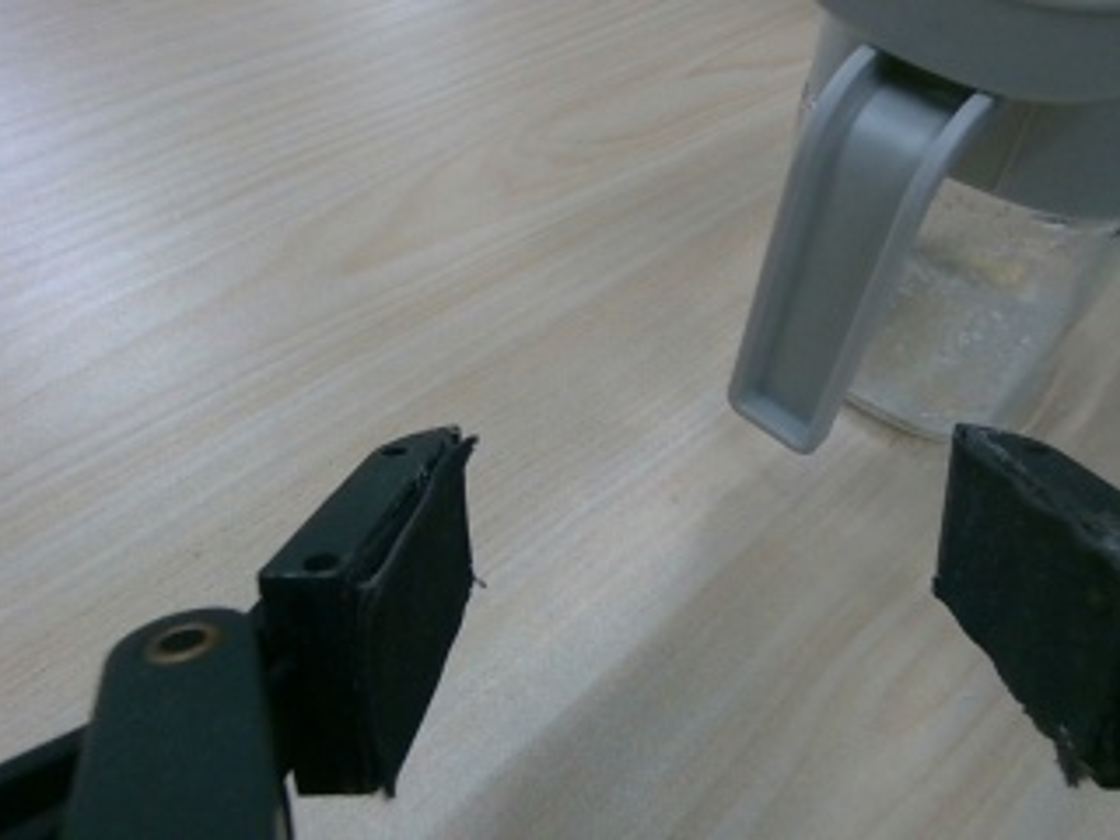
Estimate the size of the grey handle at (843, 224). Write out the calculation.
Actual span ≈ 6.8 cm
Edges: (746, 416), (916, 83)
Span in pixels = √((916 - 746)² + (416 - 83)²) = 374 px
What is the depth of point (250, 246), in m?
0.21
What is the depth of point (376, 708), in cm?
6.8
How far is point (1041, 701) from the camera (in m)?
0.08
